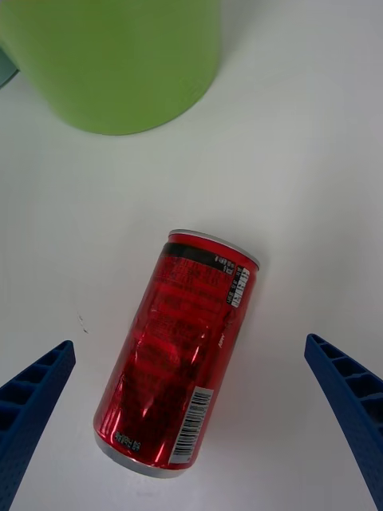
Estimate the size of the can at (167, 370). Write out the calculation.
Real span ≈ 10.5 cm
Edge pixels: (134, 469), (213, 237)
Span in pixels = √((213 - 134)² + (469 - 237)²) = 245 px
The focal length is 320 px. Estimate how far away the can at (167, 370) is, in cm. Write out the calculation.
Distance from the camera = focal length × real span / span in pixels = 320 × 10.5 / 245 = 13.7 cm
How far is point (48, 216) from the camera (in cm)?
22.3
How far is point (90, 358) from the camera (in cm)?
19.2
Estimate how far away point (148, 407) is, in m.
0.132
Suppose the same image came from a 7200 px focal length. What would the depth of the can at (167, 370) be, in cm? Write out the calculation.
Distance from the camera = focal length × real span / span in pixels = 7200 × 10.5 / 245 = 308.6 cm
